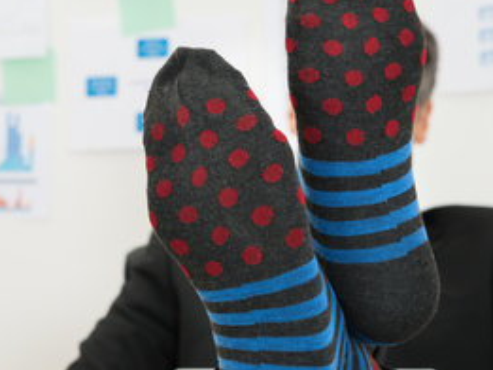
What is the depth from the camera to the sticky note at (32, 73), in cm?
166.1
